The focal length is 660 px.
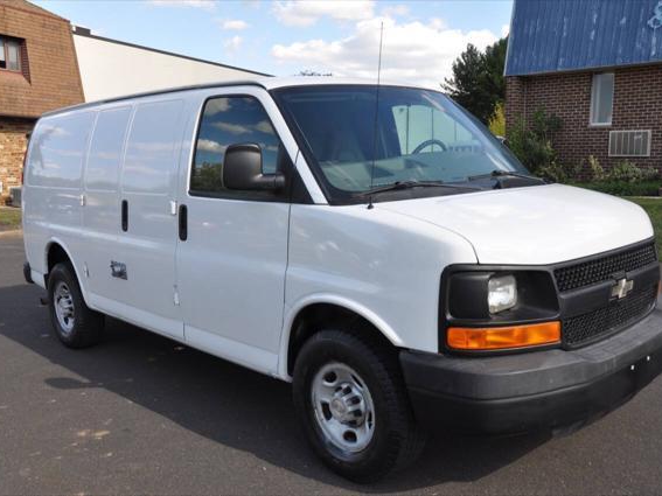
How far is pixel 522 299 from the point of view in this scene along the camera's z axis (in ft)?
9.84

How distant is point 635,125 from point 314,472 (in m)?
15.2

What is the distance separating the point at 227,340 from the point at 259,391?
913 millimetres

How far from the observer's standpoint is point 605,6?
16.4m

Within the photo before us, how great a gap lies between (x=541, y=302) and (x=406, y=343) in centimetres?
64

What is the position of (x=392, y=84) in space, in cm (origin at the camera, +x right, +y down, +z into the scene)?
(42, -111, 449)

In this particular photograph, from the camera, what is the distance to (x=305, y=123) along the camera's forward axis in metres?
3.74

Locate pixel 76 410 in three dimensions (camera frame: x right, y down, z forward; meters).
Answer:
(-1.77, 1.13, 4.62)

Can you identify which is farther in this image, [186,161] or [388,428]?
[186,161]

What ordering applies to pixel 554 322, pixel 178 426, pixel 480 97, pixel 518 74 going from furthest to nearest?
pixel 480 97, pixel 518 74, pixel 178 426, pixel 554 322

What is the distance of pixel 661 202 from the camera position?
41.2 ft

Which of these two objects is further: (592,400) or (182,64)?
(182,64)

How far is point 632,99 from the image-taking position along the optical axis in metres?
16.1

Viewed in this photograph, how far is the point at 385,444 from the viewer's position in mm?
3227

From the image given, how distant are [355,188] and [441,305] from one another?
899mm

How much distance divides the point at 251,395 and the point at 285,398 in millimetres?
263

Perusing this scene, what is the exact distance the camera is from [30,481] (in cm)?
361

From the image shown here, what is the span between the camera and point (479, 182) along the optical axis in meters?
3.89

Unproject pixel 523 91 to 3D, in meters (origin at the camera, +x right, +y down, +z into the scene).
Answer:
(5.31, -4.31, 18.11)

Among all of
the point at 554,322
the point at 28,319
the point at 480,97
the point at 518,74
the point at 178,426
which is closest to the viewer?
the point at 554,322

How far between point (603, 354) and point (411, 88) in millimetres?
2298

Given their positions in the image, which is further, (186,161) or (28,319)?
(28,319)

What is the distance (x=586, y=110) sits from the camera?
16980 millimetres
